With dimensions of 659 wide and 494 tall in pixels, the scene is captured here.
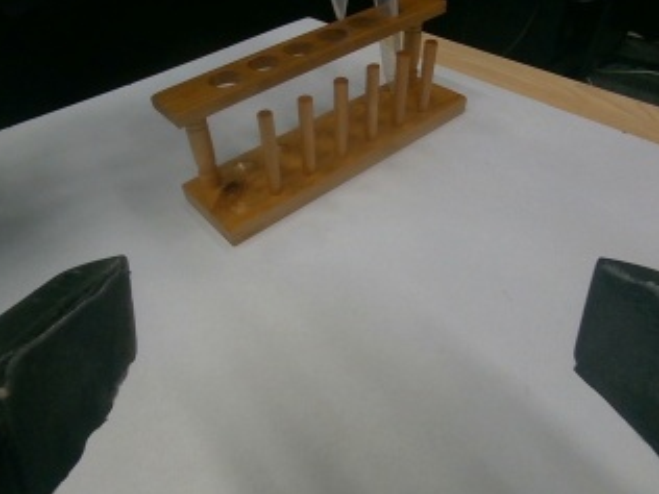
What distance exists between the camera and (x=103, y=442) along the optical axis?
20.7cm

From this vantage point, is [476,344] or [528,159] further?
[528,159]

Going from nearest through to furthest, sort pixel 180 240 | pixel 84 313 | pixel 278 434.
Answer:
pixel 84 313, pixel 278 434, pixel 180 240

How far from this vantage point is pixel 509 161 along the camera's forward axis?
1.141 feet

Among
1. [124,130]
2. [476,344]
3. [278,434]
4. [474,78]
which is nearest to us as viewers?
[278,434]

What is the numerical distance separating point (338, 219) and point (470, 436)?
0.520 ft

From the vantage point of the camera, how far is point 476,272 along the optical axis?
27.4 cm

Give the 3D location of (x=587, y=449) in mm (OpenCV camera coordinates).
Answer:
(111, 88, 200)

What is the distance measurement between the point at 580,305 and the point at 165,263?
247mm

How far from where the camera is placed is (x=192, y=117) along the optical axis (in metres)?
0.262

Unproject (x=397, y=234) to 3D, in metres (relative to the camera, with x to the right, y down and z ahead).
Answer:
(0.044, -0.008, 0.299)

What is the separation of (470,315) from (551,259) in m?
0.069

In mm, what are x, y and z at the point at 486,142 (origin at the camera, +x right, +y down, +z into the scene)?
(125, -83, 367)

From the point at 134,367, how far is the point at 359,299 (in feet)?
0.422

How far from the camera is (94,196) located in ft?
1.121

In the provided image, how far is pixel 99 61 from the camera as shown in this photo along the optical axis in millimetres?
530

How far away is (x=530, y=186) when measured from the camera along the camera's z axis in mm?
326

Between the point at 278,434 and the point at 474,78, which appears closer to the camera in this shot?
the point at 278,434

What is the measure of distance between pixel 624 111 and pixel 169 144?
1.352 ft

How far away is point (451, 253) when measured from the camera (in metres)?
0.285

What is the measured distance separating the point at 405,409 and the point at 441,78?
34.5 cm

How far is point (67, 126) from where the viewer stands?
422 mm

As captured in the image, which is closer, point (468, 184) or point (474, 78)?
point (468, 184)
